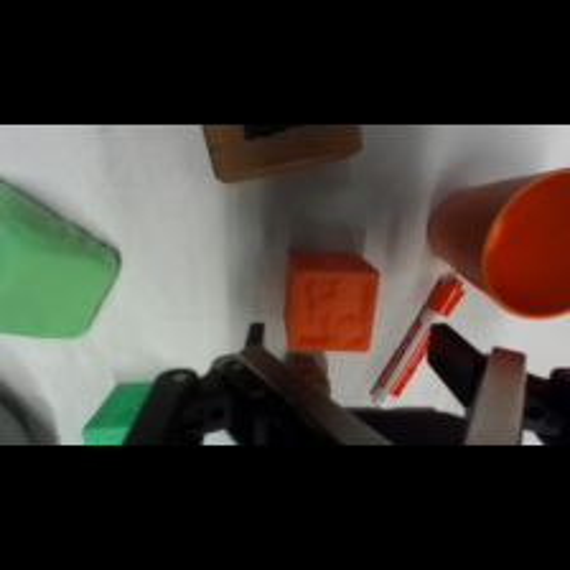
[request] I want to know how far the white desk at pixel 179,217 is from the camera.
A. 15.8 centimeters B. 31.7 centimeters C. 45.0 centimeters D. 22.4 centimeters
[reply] D
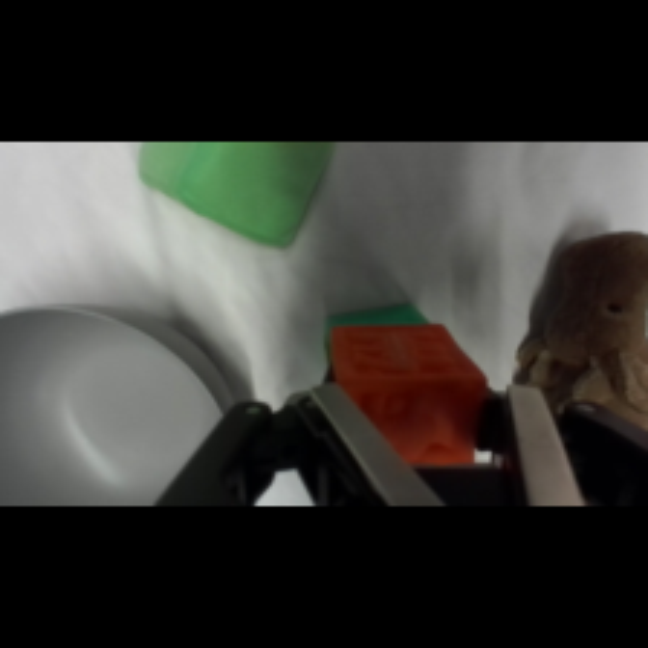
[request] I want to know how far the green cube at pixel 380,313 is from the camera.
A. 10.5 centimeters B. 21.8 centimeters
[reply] B
